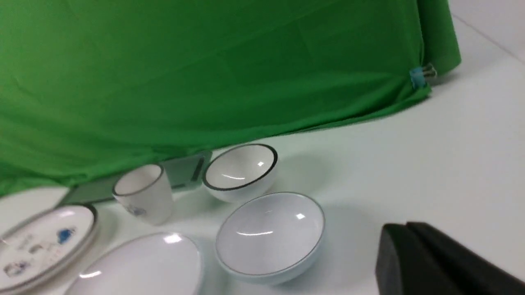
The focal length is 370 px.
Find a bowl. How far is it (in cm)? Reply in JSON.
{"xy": [270, 234], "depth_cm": 46.5}
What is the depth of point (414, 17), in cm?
59.4
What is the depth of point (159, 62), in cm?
64.6
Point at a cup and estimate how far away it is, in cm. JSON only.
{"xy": [130, 193], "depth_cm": 55.1}
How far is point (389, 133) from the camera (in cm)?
58.2
